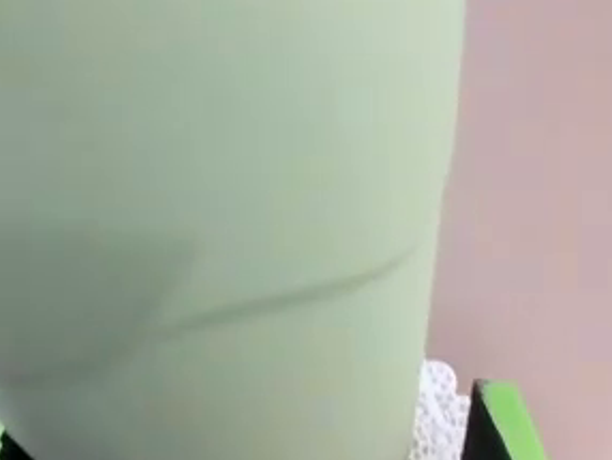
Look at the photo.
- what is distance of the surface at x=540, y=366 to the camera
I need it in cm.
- Seen from the camera, the surface at x=540, y=366 lies at a depth of 18.9 centimetres.
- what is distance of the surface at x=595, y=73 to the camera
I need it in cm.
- Seen from the camera, the surface at x=595, y=73 lies at a depth of 27.0 centimetres.
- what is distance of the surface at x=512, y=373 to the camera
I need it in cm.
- Seen from the camera, the surface at x=512, y=373 lies at a depth of 18.9 centimetres.
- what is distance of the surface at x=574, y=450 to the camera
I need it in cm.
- Seen from the camera, the surface at x=574, y=450 lies at a depth of 17.2 centimetres.
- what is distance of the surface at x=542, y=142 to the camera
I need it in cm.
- Seen from the camera, the surface at x=542, y=142 lies at a depth of 24.7 centimetres.
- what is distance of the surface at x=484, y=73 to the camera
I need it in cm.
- Seen from the camera, the surface at x=484, y=73 lies at a depth of 27.6 centimetres.
